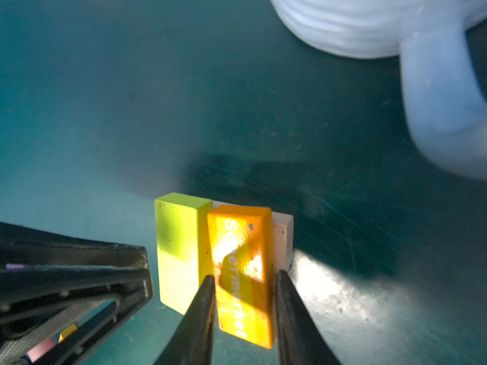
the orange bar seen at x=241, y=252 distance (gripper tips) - 0.016 m
